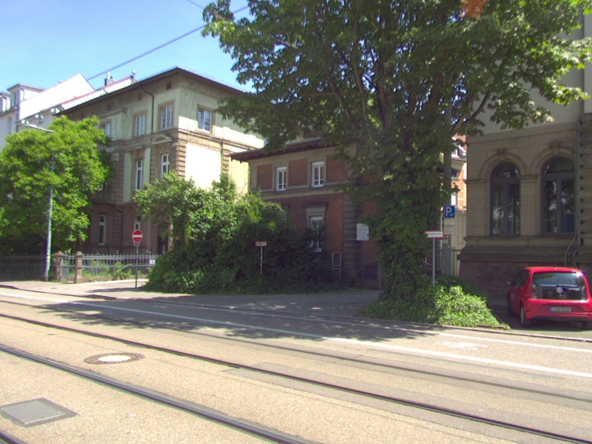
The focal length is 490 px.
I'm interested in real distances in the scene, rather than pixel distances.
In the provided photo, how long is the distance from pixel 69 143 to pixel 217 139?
9.16m

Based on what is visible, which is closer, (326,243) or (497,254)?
(497,254)

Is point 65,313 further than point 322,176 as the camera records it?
No

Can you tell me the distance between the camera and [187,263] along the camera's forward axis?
71.3ft

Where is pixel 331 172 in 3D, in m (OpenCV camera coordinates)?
(1.83, -2.40, 24.58)

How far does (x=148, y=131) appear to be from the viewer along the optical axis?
3484 cm

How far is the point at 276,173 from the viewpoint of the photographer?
90.0 feet

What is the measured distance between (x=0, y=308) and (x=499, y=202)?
62.0ft

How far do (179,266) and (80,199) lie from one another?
13.0 m

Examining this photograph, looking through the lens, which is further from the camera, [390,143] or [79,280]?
[79,280]

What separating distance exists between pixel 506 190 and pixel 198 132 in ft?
67.4

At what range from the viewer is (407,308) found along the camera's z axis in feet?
43.0

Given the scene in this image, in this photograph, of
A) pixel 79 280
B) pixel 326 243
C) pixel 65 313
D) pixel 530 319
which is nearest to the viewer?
pixel 530 319

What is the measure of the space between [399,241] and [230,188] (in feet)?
35.4

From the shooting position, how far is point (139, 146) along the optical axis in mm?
34896

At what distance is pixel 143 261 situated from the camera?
3418 centimetres

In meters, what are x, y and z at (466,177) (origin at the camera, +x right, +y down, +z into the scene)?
(7.07, -1.80, 19.73)

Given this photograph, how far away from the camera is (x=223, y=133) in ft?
115

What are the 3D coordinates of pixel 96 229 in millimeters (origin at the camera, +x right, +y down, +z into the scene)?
(-13916, 520, 35490)

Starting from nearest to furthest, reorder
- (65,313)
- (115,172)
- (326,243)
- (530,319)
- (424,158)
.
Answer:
(530,319)
(65,313)
(424,158)
(326,243)
(115,172)

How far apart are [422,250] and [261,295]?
25.2ft

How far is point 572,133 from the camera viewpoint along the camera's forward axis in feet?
56.2

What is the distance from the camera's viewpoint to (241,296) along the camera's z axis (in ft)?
63.9
